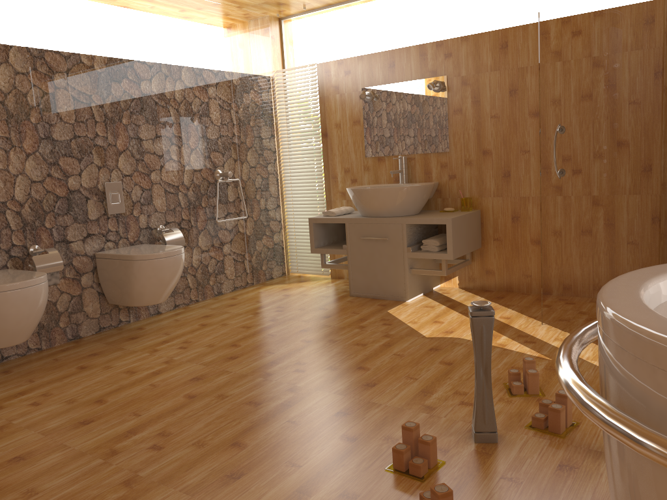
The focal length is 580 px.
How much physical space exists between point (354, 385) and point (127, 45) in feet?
8.72

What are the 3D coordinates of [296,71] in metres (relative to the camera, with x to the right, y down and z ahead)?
(-0.31, -1.46, 4.75)

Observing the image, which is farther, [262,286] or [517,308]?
[262,286]

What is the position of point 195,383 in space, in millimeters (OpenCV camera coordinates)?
(-642, 618, 2678)

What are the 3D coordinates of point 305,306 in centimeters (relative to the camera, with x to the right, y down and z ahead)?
(-19, 39, 398)

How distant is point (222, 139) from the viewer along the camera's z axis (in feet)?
14.5

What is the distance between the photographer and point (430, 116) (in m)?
4.12

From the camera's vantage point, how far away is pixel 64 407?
2491 millimetres

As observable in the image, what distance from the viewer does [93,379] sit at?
2.81 meters

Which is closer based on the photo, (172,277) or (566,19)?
(566,19)

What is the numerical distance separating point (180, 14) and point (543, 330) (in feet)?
10.4

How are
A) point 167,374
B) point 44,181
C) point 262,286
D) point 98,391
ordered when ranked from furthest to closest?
point 262,286 → point 44,181 → point 167,374 → point 98,391

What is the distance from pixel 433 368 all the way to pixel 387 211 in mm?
1509

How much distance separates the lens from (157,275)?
3403 millimetres

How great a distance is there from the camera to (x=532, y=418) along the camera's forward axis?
203 cm

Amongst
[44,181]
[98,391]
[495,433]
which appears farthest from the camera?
[44,181]

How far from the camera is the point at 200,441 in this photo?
2.10 metres

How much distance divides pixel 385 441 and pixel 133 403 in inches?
45.2

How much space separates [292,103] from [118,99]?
1.55 meters

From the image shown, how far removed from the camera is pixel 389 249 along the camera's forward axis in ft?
12.9

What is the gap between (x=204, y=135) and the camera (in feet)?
14.0

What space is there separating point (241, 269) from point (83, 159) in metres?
1.54

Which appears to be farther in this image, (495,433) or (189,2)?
(189,2)
